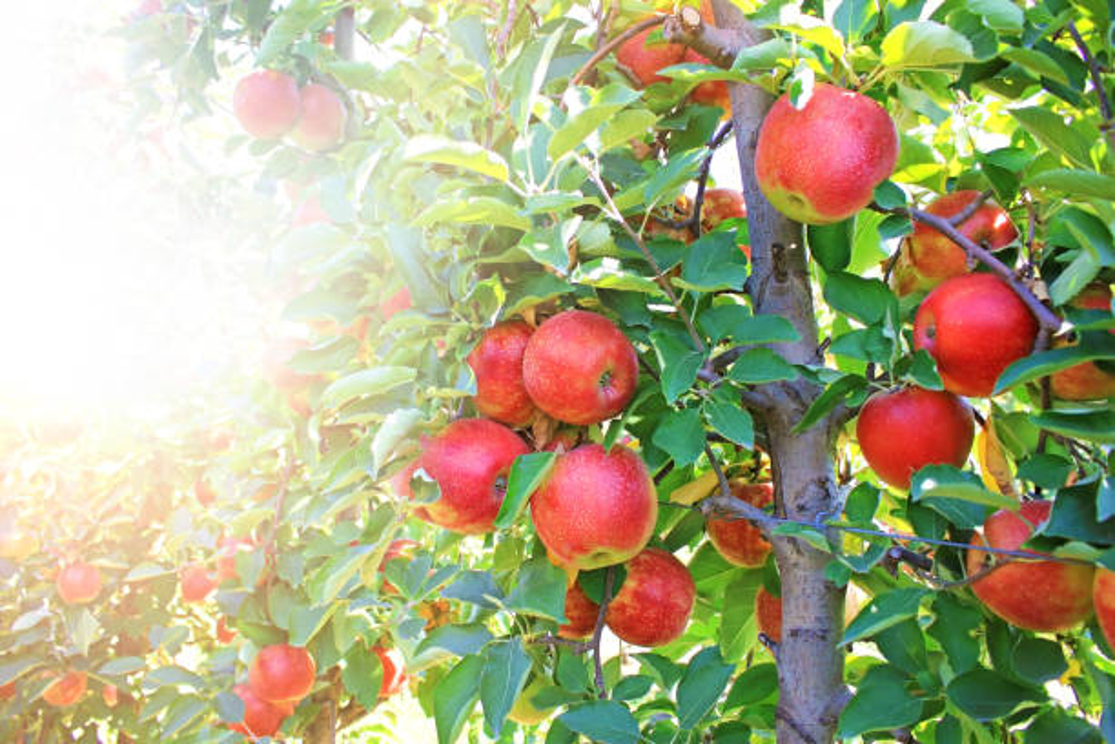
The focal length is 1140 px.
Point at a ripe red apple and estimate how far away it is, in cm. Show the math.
Pixel: (824, 154)
Edges: (764, 194), (888, 115)
Size in the image = √((888 - 764)² + (194 - 115)²) = 147 px
True size ≈ 9.1 cm
Depth = focal length × true size / size in the image = 1140 × 9.1 / 147 = 70.6 cm
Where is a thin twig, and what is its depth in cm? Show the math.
Pixel: (613, 46)
Edges: (569, 81), (665, 17)
Size in the image = √((665 - 569)² + (81 - 17)²) = 115 px
True size ≈ 7.9 cm
Depth = focal length × true size / size in the image = 1140 × 7.9 / 115 = 78.3 cm
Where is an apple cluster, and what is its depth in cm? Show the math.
Pixel: (290, 110)
Edges: (234, 93), (343, 126)
Size in the image = √((343 - 234)² + (126 - 93)²) = 114 px
True size ≈ 13.1 cm
Depth = focal length × true size / size in the image = 1140 × 13.1 / 114 = 131.0 cm
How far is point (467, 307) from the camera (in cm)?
73.2
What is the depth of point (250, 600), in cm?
117.3
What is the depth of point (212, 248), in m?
1.493
